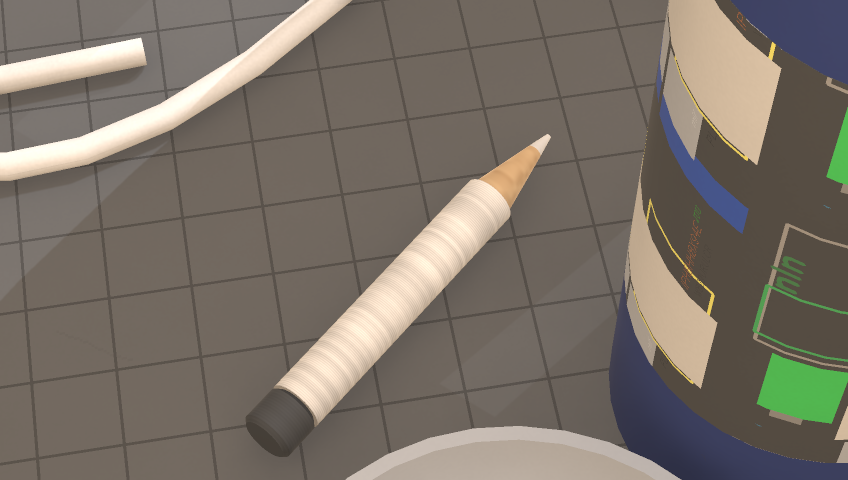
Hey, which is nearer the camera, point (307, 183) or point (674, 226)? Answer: Point (674, 226) is nearer the lens.
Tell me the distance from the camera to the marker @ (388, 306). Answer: 0.415 m from the camera.
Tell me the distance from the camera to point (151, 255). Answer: Roughly 0.436 m from the viewpoint.
